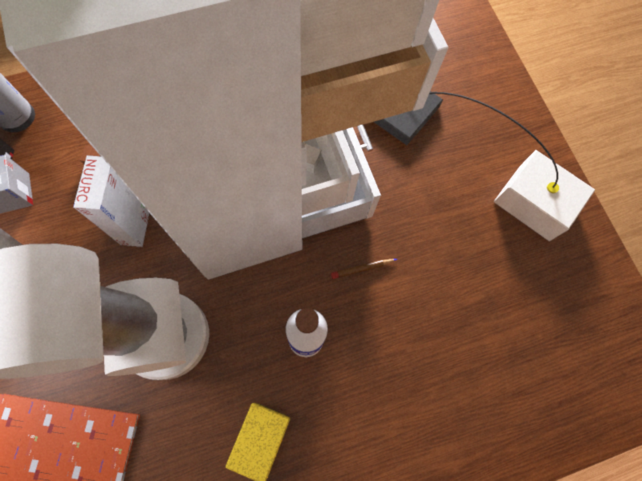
> Give me the range from the camera to the bottle at [306, 333].
A: 590 mm
B: 314 mm
A
> Judge whether the marker at [360, 268] lies more than 520 mm away from the camera.
A: Yes
B: No
A
> In this picture, how far from the camera is the sponge at [258, 442]?
A: 716 mm
B: 489 mm
A
> So is the box at [111, 204] further from the camera than 1000 mm, would you say?
A: No
B: Yes
A
> Estimate the distance between the camera and pixel [136, 206].
A: 369 mm
B: 801 mm
C: 1738 mm
B
> Pixel [51, 171] — depth?
A: 882 mm
B: 193 mm
C: 413 mm
A
> What's the 3D distance the bottle at [306, 333] to the marker at [360, 268]?
A: 108 mm
B: 268 mm
C: 170 mm
B
> Estimate the true distance between pixel [553, 230] and the box at [111, 204].
A: 752 mm
B: 473 mm
A
